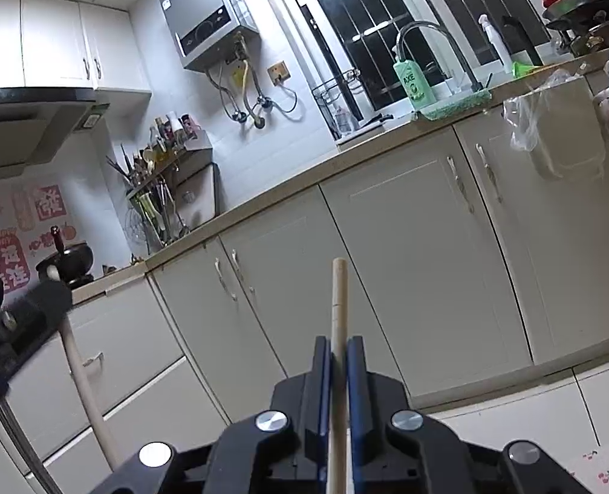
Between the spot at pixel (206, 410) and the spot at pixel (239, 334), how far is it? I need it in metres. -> 0.38 meters
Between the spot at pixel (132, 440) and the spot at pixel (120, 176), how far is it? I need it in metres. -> 1.36 meters
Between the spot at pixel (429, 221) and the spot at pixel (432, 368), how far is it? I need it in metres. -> 0.42 meters
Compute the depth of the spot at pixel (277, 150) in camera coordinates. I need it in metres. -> 1.59 meters
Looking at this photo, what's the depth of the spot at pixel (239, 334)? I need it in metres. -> 1.20 meters
